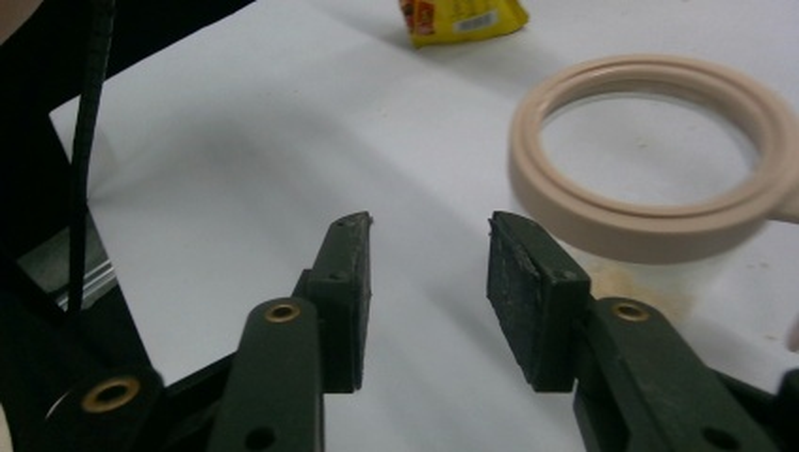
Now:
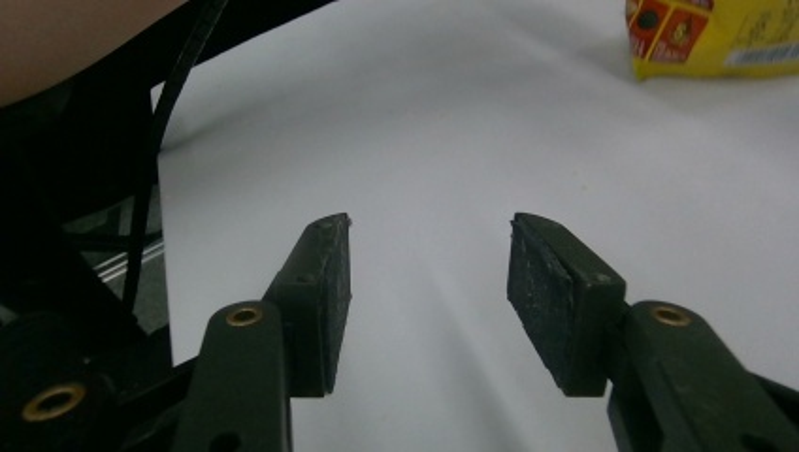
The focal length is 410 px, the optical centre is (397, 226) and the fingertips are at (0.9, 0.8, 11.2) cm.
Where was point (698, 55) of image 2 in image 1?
[438, 27]
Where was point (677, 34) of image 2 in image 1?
[424, 16]
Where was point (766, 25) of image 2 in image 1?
[459, 6]
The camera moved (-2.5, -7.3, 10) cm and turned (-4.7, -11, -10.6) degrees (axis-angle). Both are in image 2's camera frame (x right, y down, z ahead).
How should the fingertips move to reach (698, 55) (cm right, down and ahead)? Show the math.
Match in image 1: (438, 27)
Lens distortion: small
Corrected for the turn = (438, 27) rotated by (4.7, 11, 10.6) degrees = (567, -8)
Disparity in x = 567 - 698 = -131 px
Pixels from centre = 567 - 397 = 170 px
Depth = (focal length × move right - pixels from centre × move ahead) / disparity = (410 × (-2.5) - 170 × 10) / (-131) = (-1025 - 1700) / (-131) = -2725 / (-131) = 20.8 cm
Right of the camera ≈ 15.4 cm
Down from the camera ≈ -8.8 cm
Offset = (right, down, depth) - fingertips = (15.4, -8.8, 20.8) - (0.9, 0.8, 11.2) = (14.5, -9.6, 9.6) cm
Between the fingers? no
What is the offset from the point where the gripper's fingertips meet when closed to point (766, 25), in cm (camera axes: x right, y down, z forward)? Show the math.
Match in image 1: (459, 6)
Lens distortion: small
Corrected for the turn = (459, 6) rotated by (4.7, 11, 10.6) degrees = (596, -30)
Disparity in x = 596 - 766 = -170 px
Pixels from centre = 596 - 397 = 199 px
Depth = (focal length × move right - pixels from centre × move ahead) / disparity = (410 × (-2.5) - 199 × 10) / (-170) = (-1025 - 1990) / (-170) = -3015 / (-170) = 17.7 cm
Right of the camera = (x - centre x) × depth / focal length = (766 - 397) × 17.7 / 410 = 15.9 cm
Down from the camera = (y - centre y) × depth / focal length = (25 - 226) × 17.7 / 410 = -8.7 cm
Offset = (right, down, depth) - fingertips = (15.9, -8.7, 17.7) - (0.9, 0.8, 11.2) = (15.0, -9.5, 6.5) cm
Between the fingers? no
